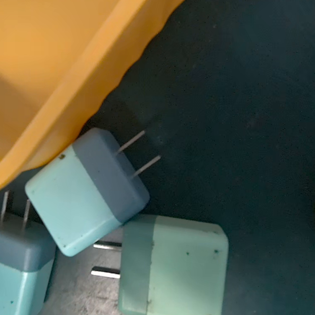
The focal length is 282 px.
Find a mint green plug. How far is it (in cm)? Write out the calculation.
Location: (173, 271)
Endpoints: (120, 263), (225, 278)
Apparent size = √((225 - 120)² + (278 - 263)²) = 106 px
Actual size ≈ 4.5 cm
Distance from the camera = focal length × actual size / apparent size = 282 × 4.5 / 106 = 12.0 cm
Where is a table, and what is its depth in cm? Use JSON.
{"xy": [266, 78], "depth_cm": 13.2}
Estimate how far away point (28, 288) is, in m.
0.135
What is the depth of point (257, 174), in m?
0.136
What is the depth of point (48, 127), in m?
0.084
